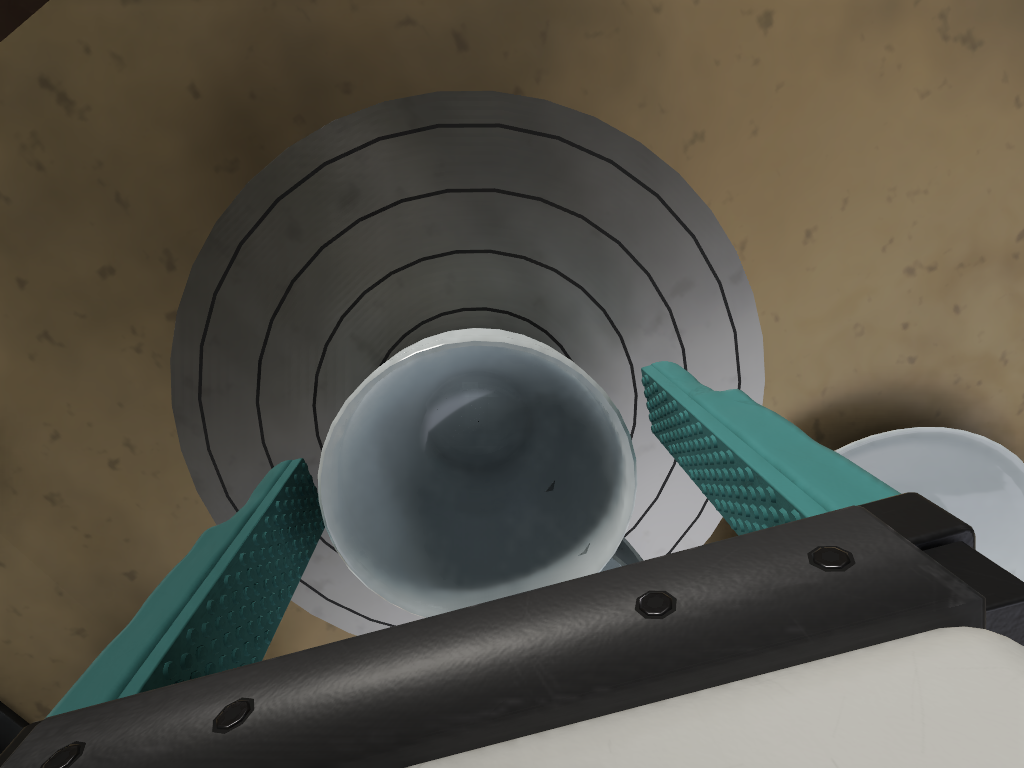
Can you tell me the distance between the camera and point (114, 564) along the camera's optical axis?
336 mm

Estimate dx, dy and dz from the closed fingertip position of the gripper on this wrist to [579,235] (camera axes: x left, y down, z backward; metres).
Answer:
(-0.033, -0.071, -0.011)

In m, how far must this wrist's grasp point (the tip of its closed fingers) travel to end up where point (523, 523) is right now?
0.034

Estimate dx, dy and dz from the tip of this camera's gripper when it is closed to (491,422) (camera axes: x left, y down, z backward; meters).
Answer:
(-0.003, -0.006, -0.021)

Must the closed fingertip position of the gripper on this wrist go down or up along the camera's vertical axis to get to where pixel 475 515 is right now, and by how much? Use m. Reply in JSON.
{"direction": "down", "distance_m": 0.027}

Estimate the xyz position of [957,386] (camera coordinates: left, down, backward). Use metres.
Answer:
(-0.267, 0.002, -0.340)

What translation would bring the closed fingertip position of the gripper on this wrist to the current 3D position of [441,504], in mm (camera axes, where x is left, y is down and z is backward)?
(15, 23, -17)

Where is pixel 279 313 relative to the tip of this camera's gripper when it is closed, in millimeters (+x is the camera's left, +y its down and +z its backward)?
(71, -44, -12)

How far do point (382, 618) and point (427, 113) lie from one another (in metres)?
0.193

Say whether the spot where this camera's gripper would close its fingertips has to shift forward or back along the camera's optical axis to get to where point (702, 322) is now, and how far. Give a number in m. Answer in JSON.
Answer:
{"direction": "forward", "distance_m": 0.023}

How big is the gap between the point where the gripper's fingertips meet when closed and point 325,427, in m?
0.064

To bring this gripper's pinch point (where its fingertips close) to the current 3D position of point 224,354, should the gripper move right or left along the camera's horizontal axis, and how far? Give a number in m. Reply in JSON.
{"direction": "left", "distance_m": 0.091}

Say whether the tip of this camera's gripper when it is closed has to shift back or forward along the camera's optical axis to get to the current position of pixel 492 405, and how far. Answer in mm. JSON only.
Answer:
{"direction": "forward", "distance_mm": 19}

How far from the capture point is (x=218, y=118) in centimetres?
27.2

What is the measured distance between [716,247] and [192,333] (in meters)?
0.186

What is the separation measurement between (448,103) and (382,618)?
19.7cm

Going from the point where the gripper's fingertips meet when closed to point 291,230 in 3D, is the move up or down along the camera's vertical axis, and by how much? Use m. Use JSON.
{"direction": "up", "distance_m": 0.071}

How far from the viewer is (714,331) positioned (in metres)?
0.209

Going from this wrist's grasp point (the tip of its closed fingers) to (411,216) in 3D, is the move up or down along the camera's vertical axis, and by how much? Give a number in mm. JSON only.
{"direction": "up", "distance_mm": 76}

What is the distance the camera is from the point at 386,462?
19.1 cm
